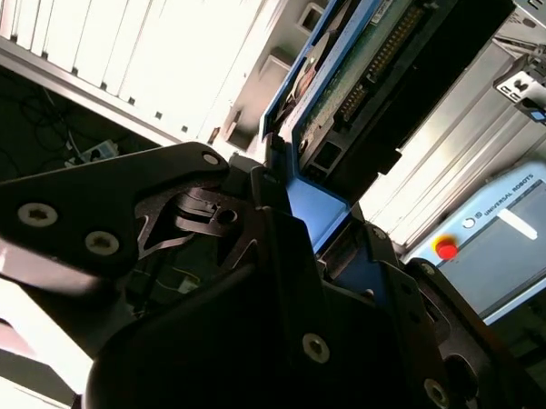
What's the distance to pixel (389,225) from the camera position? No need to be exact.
580 millimetres
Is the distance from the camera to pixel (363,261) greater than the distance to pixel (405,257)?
nope
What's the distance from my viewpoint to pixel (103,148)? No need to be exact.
1422 millimetres
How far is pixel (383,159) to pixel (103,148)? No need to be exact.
1493 millimetres
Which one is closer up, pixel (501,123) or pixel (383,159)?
pixel (383,159)
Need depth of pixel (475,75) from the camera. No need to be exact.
455 millimetres
